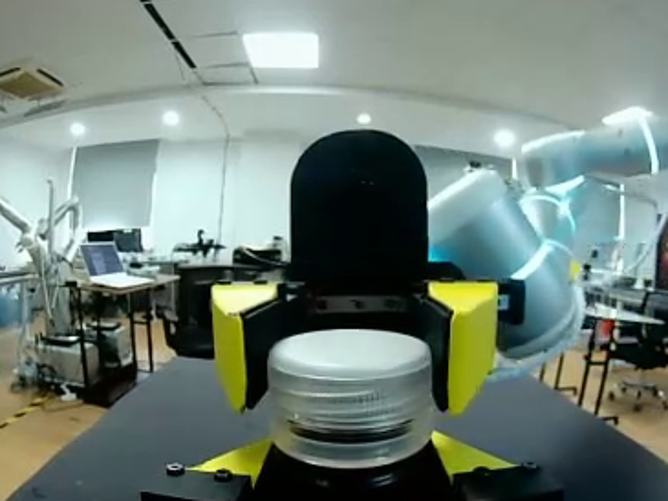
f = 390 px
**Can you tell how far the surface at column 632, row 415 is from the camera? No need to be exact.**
approx. 217 centimeters

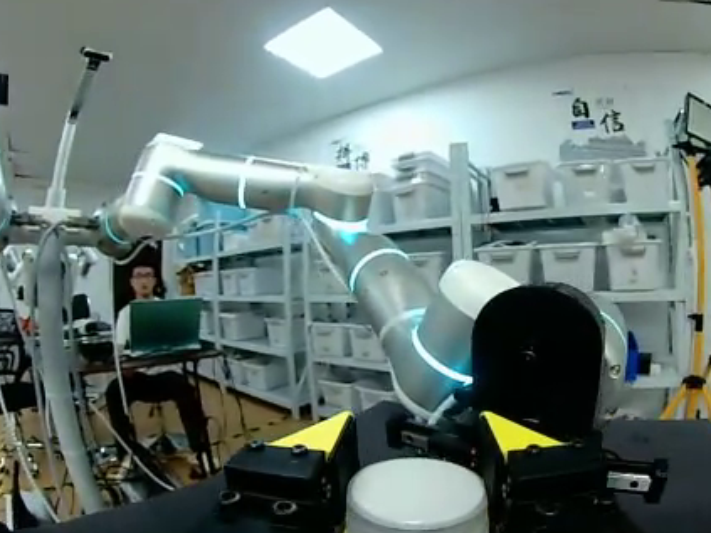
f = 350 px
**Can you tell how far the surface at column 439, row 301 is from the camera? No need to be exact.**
approx. 33 centimeters

